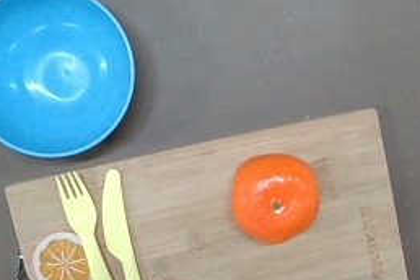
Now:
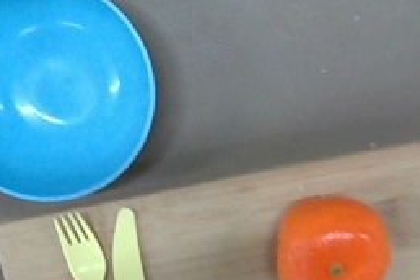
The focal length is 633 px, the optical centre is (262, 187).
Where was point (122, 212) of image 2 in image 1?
[110, 172]
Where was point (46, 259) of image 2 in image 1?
[49, 212]
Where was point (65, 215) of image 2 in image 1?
[65, 175]
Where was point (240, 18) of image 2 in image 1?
[200, 21]
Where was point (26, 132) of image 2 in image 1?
[35, 106]
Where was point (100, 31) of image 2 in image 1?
[92, 29]
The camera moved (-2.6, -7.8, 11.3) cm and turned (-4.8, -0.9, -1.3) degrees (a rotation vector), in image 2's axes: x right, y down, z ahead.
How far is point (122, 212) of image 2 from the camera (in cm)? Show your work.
In image 1: (110, 172)
Lens distortion: small
Without the rotation = (110, 172) rotated by (4.8, 0.9, 1.3) degrees = (121, 116)
Parallax in y = 116 − 212 = -96 px
Pixels from centre = 116 − 187 = -71 px
Depth = (focal length × move down − pixels from centre × move ahead) ÷ parallax = (633 × (-7.8) − (-71) × 11.3) ÷ (-96) = (-4937.4 − (-802.3)) ÷ (-96) = -4135.1 ÷ (-96) = 43.1 cm
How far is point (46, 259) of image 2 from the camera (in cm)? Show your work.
In image 1: (49, 212)
Lens distortion: small
Without the rotation = (49, 212) rotated by (4.8, 0.9, 1.3) degrees = (60, 154)
Parallax in y = 154 − 259 = -105 px
Pixels from centre = 154 − 187 = -33 px
Depth = (focal length × move down − pixels from centre × move ahead) ÷ parallax = (633 × (-7.8) − (-33) × 11.3) ÷ (-105) = (-4937.4 − (-372.9)) ÷ (-105) = -4564.5 ÷ (-105) = 43.5 cm
